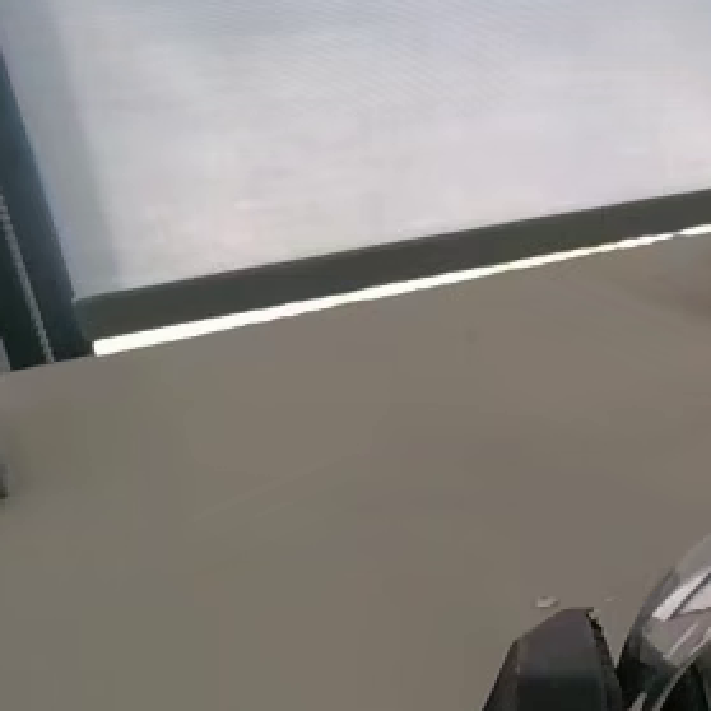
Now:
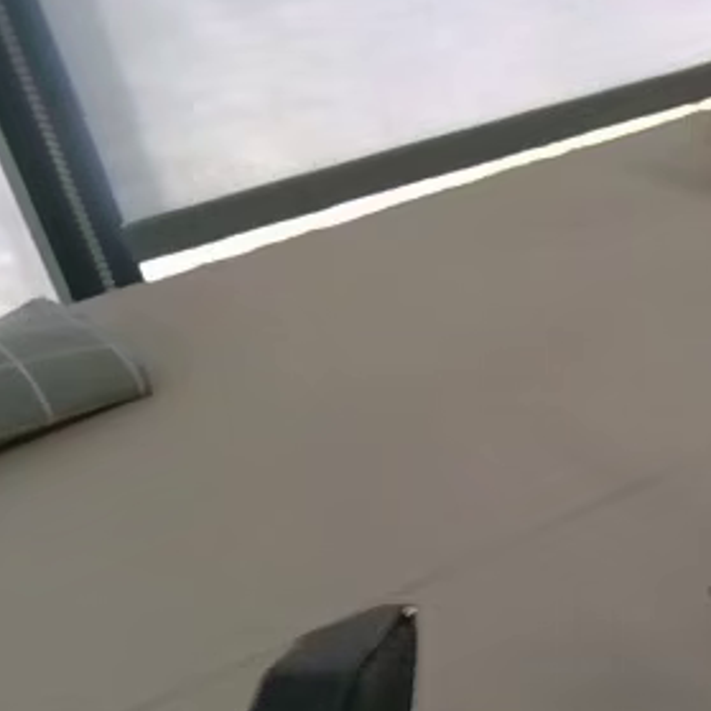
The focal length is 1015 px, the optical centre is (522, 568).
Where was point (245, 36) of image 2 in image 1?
[228, 115]
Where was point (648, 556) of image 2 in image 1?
out of view
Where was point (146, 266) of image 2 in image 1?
[98, 345]
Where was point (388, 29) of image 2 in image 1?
[385, 121]
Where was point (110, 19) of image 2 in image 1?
[81, 83]
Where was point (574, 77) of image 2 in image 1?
[582, 188]
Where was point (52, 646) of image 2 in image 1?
out of view
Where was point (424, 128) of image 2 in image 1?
[416, 226]
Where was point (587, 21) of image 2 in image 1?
[600, 132]
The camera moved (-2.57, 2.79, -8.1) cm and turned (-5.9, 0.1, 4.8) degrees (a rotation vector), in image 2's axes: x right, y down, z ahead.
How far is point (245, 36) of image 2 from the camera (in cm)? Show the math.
Same point in image 1: (228, 115)
Lens distortion: too large to triangulate
Depth by eye ≈ 70.1 cm
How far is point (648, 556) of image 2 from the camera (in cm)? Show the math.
Same point in image 1: out of view, so can't triangulate
Depth by eye ≈ 26.2 cm
